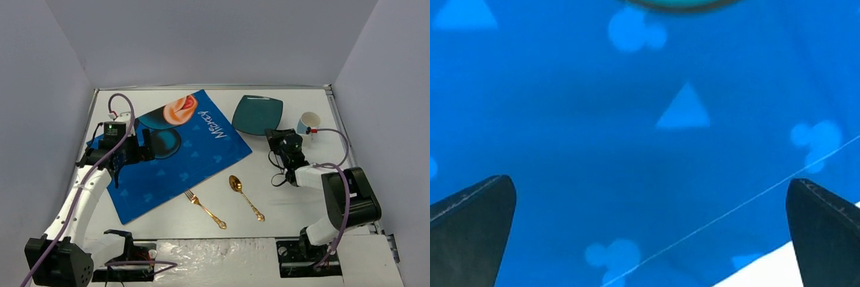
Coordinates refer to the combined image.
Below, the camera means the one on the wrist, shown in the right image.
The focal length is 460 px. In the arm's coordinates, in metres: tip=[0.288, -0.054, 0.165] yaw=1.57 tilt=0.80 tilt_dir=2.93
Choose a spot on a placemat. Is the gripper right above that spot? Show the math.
Placemat: at (650, 139)
Going straight down, the gripper lands at: (611, 137)
Error right in the image ≈ 0.024 m
Error up in the image ≈ -0.002 m
Image right, in the arm's axes = (cos(yaw), sin(yaw)) = (cos(1.57), sin(1.57)) = (0.001, 1.000)
Image up, in the arm's axes = (-sin(yaw), cos(yaw)) = (-1.000, 0.001)
Move = error right · image right + error up · image up = 0.024 · (0.001, 1.000) + (-0.002) · (-1.000, 0.001) = (0.002, 0.024) m
New position = tip + move = (0.288, -0.054) + (0.002, 0.024) = (0.290, -0.030) m
Length of the move = √(0.002² + 0.024²) = 0.024 m
Lined up (within 0.02 m)? 0.024 ≥ 0.02, so no
